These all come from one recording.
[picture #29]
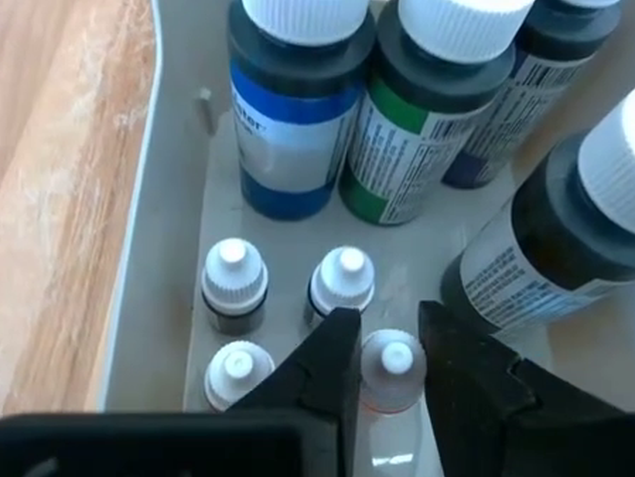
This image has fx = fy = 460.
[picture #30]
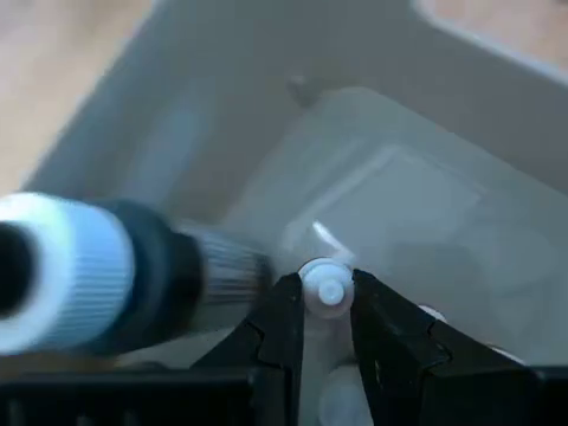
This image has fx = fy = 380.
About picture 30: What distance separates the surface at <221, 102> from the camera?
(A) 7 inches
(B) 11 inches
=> A
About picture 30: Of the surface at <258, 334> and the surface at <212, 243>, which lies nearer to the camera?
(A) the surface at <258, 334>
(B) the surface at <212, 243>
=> A
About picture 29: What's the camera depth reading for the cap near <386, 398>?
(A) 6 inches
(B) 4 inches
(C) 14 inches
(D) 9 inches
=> B
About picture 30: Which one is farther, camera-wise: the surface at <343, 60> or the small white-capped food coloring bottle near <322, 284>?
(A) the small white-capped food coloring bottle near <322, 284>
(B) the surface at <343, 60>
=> B
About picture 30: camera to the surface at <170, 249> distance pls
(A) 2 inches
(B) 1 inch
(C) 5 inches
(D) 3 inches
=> D
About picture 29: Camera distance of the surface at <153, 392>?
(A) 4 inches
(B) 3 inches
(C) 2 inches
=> A
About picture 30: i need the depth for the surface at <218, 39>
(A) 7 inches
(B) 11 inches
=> A
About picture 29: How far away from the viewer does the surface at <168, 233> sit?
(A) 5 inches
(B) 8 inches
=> A
